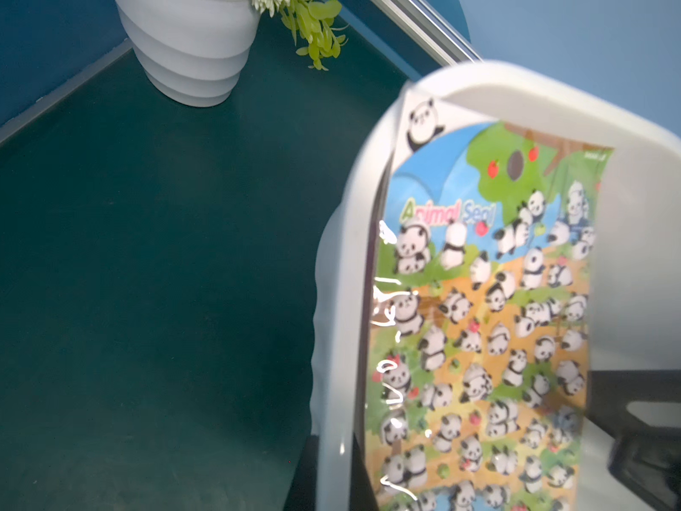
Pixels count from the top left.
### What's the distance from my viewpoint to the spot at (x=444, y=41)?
41.9cm

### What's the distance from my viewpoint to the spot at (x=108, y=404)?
19.4cm

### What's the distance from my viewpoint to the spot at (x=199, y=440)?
21.0cm

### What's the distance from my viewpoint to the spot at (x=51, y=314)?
19.6cm

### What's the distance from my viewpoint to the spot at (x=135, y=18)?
21.1cm

